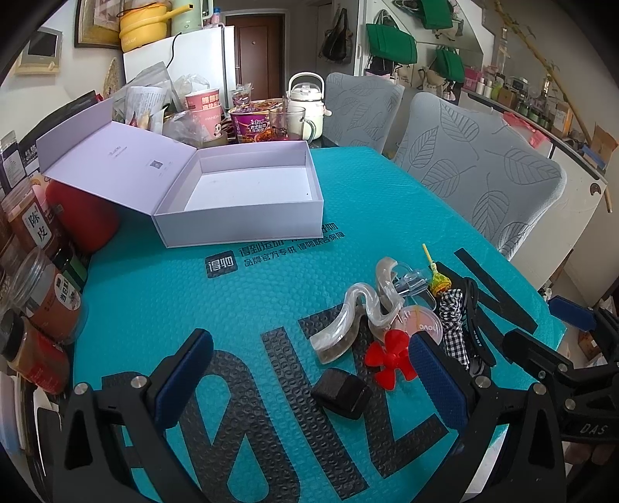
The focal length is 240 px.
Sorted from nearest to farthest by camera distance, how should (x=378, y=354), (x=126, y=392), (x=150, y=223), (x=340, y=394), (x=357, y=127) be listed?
1. (x=126, y=392)
2. (x=340, y=394)
3. (x=378, y=354)
4. (x=150, y=223)
5. (x=357, y=127)

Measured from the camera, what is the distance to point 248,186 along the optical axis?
39.4 centimetres

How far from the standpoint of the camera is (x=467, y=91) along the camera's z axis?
1024 millimetres

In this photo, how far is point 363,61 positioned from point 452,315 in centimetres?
206.0

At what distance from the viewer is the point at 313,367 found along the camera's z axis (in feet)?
0.649

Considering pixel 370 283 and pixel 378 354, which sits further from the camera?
pixel 370 283

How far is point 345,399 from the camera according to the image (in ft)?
0.478

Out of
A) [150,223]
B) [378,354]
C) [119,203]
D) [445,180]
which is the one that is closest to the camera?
[378,354]

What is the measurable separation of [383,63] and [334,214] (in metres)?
1.935

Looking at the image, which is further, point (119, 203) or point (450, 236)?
point (450, 236)

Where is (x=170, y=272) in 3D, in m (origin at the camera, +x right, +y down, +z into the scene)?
(-0.175, 0.014, 0.265)

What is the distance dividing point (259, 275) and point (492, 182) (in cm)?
51.5

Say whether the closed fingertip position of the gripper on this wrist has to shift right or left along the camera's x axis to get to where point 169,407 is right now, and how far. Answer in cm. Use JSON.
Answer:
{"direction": "left", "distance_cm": 4.7}

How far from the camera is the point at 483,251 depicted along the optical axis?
297 millimetres

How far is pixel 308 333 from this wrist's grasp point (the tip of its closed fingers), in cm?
9.7

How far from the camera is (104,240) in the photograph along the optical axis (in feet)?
0.960

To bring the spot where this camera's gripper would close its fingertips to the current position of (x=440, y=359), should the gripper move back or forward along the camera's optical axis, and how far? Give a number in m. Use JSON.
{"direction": "back", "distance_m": 0.052}

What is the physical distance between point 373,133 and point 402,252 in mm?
592

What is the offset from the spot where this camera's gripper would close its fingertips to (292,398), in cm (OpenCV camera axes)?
(-1.3, 8.1, 4.7)

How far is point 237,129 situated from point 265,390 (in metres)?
0.579

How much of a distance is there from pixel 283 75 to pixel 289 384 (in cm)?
409.4

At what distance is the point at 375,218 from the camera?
34.7cm

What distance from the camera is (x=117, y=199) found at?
227mm

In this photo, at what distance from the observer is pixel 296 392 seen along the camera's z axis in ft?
0.596

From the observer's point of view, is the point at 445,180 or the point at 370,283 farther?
the point at 445,180

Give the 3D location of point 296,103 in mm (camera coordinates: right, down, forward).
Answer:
(-29, -407, 513)

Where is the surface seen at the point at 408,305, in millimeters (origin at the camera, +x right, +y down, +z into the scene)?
(109, 47, 239)
